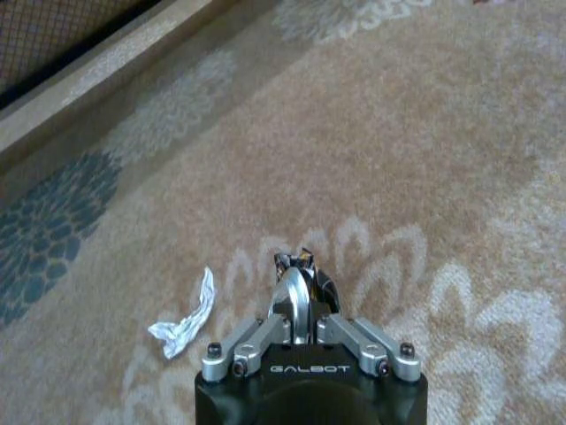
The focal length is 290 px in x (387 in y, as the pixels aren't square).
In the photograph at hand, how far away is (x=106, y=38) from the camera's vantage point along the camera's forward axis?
52.51 inches

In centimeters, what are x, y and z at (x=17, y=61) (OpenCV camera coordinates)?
(-116.2, -50.1, 123.3)

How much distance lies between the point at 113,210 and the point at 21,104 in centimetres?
114.2

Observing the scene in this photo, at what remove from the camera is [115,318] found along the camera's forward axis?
0.345 m

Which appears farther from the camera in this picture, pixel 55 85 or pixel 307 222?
pixel 55 85

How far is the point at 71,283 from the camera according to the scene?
41.3 cm

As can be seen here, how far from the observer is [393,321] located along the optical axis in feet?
0.761

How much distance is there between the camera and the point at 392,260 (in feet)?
0.853

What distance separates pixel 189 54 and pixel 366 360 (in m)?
0.809

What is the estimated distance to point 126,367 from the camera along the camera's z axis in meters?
0.301

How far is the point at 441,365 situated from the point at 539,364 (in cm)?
5.7

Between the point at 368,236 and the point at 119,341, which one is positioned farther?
the point at 119,341

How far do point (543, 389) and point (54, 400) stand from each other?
44.0 centimetres

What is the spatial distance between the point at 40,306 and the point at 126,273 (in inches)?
5.89

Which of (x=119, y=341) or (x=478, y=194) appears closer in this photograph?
(x=478, y=194)

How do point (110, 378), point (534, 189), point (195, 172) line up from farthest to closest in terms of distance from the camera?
point (195, 172)
point (110, 378)
point (534, 189)

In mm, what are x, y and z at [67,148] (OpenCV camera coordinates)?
(-558, -131, 724)

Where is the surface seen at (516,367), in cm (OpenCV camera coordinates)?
(15.3, 7.5, 19.0)

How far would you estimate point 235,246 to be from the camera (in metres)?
0.337

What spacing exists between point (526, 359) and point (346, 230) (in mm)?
156

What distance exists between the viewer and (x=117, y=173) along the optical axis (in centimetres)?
54.7

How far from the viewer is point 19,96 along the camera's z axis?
1.286m

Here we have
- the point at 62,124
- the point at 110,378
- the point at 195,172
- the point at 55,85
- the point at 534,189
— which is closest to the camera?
the point at 534,189
